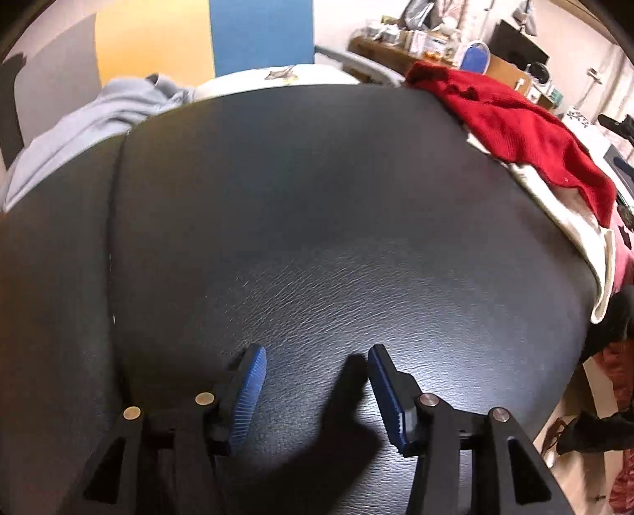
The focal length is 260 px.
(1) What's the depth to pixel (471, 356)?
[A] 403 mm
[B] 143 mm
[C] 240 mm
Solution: [B] 143 mm
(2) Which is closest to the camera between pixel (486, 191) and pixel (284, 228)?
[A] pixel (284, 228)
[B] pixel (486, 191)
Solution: [A] pixel (284, 228)
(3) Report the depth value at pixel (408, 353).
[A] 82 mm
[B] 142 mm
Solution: [B] 142 mm
